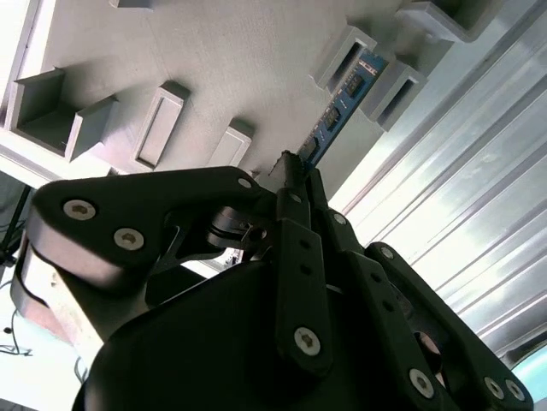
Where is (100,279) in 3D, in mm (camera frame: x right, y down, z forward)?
(-36, 16, 71)

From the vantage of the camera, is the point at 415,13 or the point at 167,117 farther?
the point at 167,117

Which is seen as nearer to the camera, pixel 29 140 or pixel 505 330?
pixel 29 140

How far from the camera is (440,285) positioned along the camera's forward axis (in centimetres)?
29.5

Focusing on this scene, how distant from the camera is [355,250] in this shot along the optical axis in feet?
0.382

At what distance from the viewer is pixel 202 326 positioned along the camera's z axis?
67 millimetres

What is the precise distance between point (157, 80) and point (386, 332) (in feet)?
0.641

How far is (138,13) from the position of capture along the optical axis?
19.1 cm

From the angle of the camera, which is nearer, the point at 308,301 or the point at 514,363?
the point at 308,301

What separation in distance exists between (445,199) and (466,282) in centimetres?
9.0

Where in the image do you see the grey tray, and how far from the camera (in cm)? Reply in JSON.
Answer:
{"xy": [161, 126], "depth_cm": 21.5}

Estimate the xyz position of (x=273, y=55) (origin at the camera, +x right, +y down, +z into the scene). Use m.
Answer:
(0.000, -0.087, 0.200)

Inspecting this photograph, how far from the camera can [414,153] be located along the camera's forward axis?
235 mm

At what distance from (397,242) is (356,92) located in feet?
0.546

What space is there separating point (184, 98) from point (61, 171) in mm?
122

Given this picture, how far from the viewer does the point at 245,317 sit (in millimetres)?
74

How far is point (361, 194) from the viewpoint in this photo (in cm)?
25.3

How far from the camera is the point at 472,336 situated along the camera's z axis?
0.099 m
